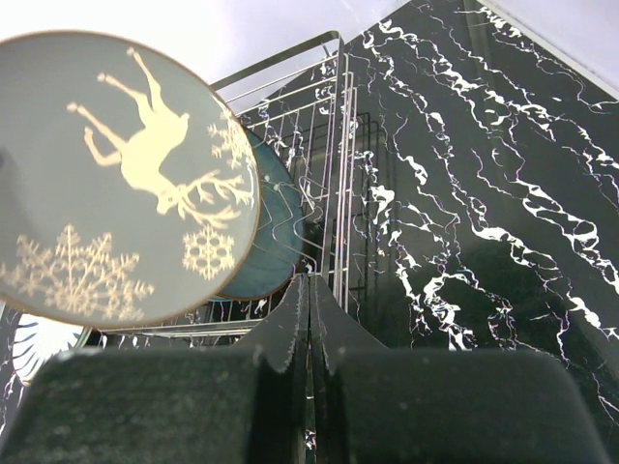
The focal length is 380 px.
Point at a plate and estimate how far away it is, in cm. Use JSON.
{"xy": [130, 186], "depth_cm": 27.8}
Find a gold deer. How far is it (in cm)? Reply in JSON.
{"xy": [140, 155], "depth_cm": 28.3}
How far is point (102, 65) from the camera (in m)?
0.265
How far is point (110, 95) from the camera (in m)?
0.270
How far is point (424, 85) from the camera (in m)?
0.537
